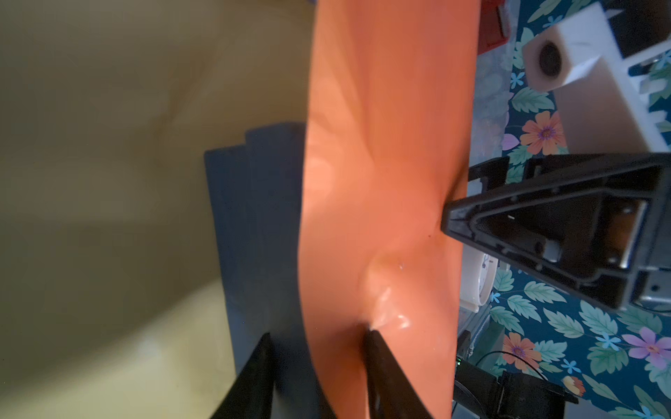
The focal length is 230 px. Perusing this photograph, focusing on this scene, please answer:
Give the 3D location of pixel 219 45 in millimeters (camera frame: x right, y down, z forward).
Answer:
(-45, -68, 103)

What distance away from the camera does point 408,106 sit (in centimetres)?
7.5

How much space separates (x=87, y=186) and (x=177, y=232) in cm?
3.3

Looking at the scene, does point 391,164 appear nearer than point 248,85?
Yes

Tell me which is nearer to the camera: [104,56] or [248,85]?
[104,56]

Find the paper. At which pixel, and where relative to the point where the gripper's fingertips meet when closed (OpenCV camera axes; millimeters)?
[381, 145], offset (18, -69, -24)

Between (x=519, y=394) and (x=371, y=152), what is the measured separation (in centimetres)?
48.3

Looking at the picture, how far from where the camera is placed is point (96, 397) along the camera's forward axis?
0.091 m

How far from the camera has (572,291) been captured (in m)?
0.116

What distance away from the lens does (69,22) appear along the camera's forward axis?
2.89 inches

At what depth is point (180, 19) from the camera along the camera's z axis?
0.092 m

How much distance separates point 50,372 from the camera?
82 mm

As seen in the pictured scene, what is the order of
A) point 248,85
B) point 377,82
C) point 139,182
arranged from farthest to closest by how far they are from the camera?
point 248,85 > point 139,182 > point 377,82

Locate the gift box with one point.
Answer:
(254, 217)

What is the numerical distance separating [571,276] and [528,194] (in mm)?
42

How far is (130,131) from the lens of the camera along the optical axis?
3.44 inches

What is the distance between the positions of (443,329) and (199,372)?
0.460ft

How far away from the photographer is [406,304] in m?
0.111

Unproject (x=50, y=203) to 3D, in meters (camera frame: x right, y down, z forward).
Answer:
(-0.090, -0.003, 0.076)
